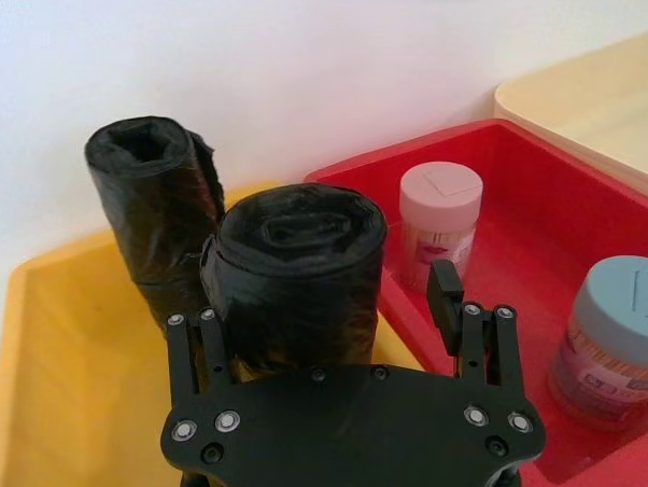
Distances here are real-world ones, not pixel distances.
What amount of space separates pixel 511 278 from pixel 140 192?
0.27 metres

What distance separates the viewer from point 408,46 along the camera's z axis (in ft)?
1.07

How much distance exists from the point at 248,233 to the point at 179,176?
0.05 m

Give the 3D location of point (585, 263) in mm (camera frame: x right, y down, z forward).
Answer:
(194, 15, 311)

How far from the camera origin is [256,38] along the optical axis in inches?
10.22

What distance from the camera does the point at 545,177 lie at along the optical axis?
0.32 metres

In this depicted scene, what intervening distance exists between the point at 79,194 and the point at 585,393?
307mm

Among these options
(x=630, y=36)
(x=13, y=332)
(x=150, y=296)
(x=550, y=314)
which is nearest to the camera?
(x=150, y=296)

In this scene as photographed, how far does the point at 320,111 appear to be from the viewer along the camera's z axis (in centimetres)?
31.2

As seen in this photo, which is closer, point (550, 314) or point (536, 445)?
point (536, 445)

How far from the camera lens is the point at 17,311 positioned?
0.24 m

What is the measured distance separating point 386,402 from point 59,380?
0.731ft

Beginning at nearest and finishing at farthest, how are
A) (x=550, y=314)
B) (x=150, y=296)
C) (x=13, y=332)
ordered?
1. (x=150, y=296)
2. (x=13, y=332)
3. (x=550, y=314)

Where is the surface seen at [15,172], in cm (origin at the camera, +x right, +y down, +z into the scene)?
(-16.9, -3.9, 23.0)

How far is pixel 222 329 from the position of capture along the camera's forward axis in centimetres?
14.9

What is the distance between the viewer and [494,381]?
5.45 inches

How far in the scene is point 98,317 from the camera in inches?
11.82

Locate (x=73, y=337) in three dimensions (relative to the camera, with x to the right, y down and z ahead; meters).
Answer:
(-0.172, 0.065, 0.290)

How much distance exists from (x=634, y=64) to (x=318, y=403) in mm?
585

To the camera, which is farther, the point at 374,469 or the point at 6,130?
the point at 6,130

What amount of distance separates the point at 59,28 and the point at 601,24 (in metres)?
0.50

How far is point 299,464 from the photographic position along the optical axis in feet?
0.33

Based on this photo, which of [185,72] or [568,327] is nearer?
[568,327]
